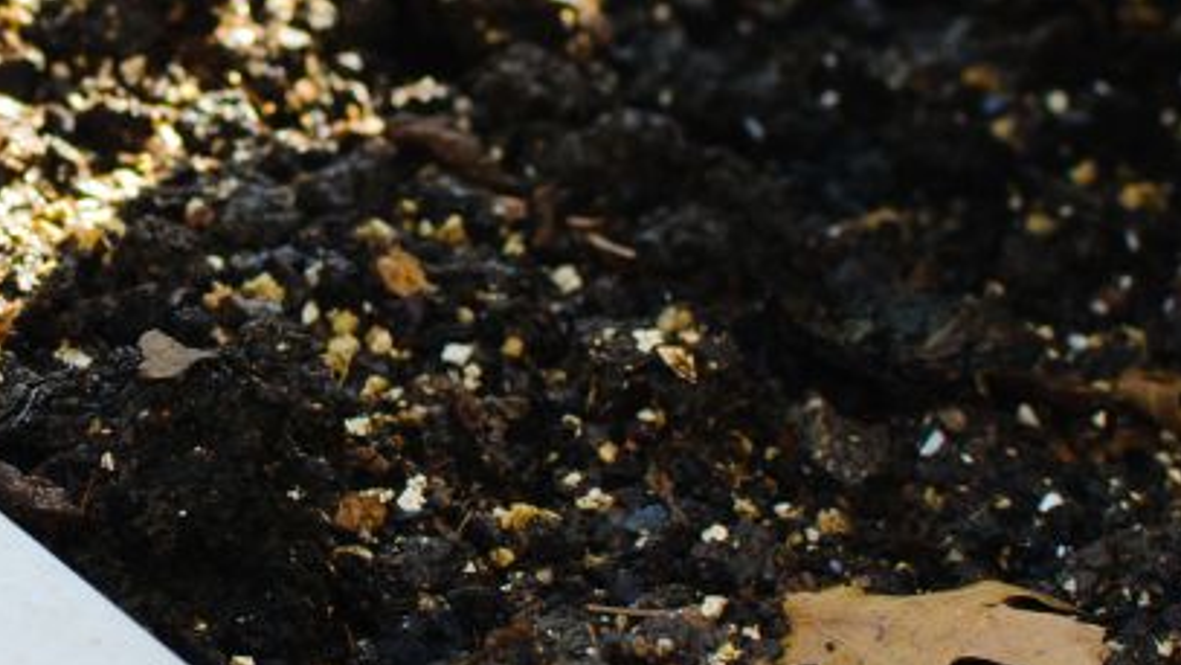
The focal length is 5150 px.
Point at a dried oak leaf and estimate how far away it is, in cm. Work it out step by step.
Pixel: (938, 643)
Opposite edges: (787, 640), (1107, 646)
Apparent size = sqrt((1107 - 787)**2 + (646 - 640)**2) = 320 px
True size ~ 3.5 cm
Distance = focal length * true size / apparent size = 5150 * 3.5 / 320 = 56.3 cm
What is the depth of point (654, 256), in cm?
62.3
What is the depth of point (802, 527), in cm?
58.4
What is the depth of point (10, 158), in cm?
63.5
